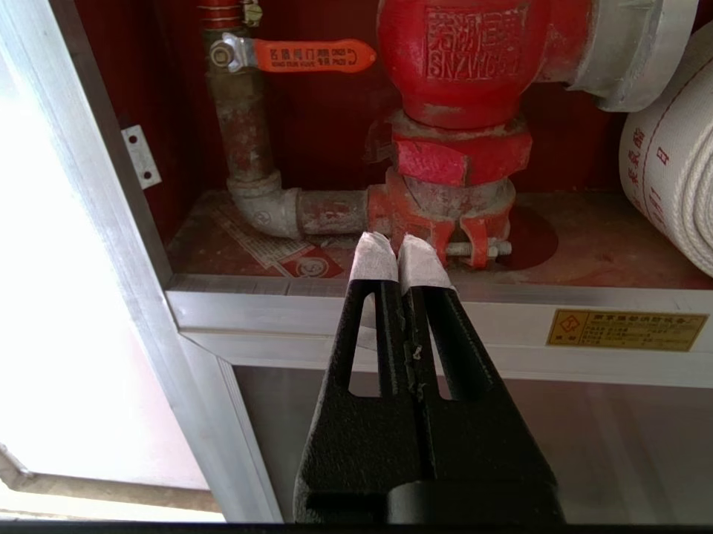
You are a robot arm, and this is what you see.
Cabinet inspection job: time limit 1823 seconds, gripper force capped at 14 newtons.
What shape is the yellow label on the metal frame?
A flat rectangle
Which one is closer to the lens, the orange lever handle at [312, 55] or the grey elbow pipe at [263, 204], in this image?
The orange lever handle.
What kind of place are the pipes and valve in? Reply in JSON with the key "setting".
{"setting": "a red-lined fire hose cabinet with a silver metal frame"}
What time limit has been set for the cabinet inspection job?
The time limit is 1823 seconds.
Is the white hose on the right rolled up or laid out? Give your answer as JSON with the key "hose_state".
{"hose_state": "rolled up"}
